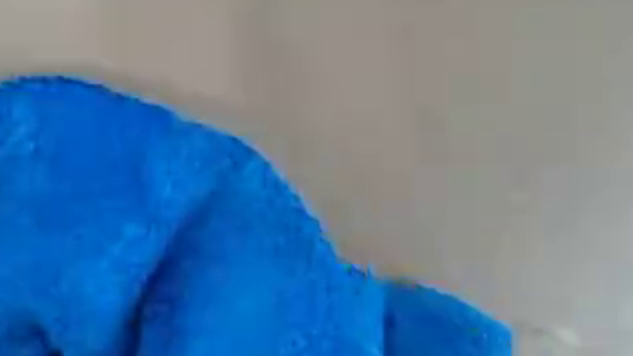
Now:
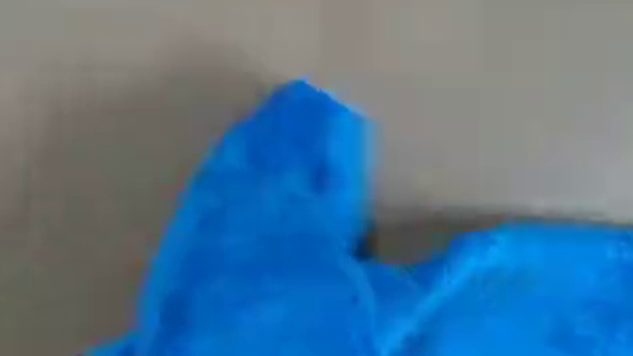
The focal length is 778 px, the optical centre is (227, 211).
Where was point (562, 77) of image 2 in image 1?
[44, 24]
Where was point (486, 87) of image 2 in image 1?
out of view
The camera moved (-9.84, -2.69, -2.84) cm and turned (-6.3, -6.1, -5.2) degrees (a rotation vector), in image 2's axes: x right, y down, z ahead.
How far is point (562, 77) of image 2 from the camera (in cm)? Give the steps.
In image 1: (44, 24)
Lens distortion: small
Without the rotation = (44, 24) rotated by (6.3, 6.1, 5.2) degrees = (147, -77)
Shift in x = 147 − 562 = -415 px
Pixels from centre = 147 − 227 = -80 px
Depth = (focal length × move right − pixels from centre × move ahead) ÷ shift = (778 × (-9.84) − (-80) × (-2.84)) ÷ (-415) = (-7655.52 − 227.2) ÷ (-415) = -7882.72 ÷ (-415) = 19.0 cm
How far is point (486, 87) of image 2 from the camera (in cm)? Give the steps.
In image 1: out of view, so can't triangulate
Estimated depth ≈ 18.7 cm
